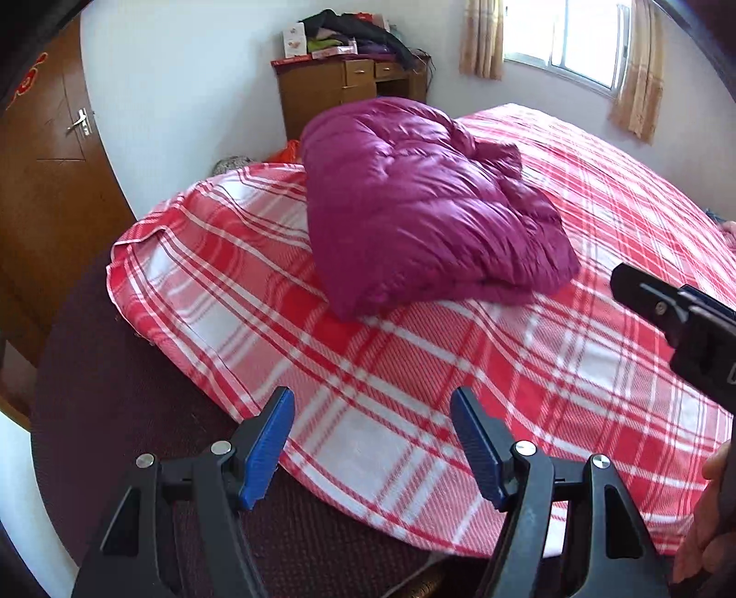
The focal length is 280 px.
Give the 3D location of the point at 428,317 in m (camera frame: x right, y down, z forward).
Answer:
(0.043, 0.001, 0.209)

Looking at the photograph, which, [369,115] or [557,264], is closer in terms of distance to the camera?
[557,264]

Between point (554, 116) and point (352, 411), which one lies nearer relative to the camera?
point (352, 411)

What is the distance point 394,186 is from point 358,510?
0.665 ft

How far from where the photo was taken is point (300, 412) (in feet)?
0.572

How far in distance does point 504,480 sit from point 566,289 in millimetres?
244

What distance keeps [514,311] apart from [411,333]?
94 mm

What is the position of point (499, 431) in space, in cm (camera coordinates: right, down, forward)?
(4.2, 3.7, 7.9)

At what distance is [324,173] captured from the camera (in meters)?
0.209

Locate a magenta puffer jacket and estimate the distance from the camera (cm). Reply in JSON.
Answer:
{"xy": [428, 207], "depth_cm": 16.7}

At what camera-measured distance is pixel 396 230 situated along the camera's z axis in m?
0.164

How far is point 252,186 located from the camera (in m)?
0.363

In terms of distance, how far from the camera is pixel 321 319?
21.5cm

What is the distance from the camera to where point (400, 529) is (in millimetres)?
126

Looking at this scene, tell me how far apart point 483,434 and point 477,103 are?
8.854 ft

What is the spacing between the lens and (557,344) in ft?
0.652

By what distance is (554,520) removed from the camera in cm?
12.0

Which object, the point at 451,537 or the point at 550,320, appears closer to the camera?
the point at 451,537
